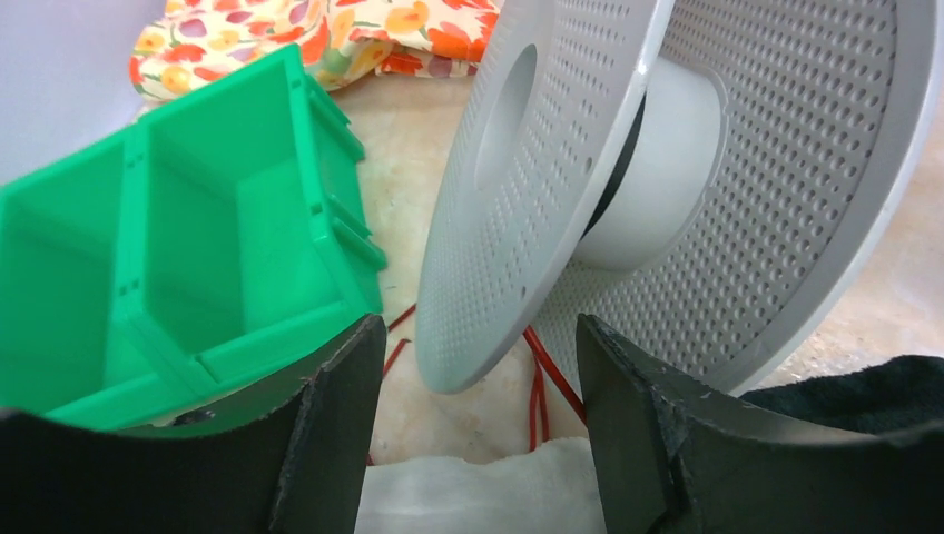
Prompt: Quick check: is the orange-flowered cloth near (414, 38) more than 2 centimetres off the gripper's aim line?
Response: yes

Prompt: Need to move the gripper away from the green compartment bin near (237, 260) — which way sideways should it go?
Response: right

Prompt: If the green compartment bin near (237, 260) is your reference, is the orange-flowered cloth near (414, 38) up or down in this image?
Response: up

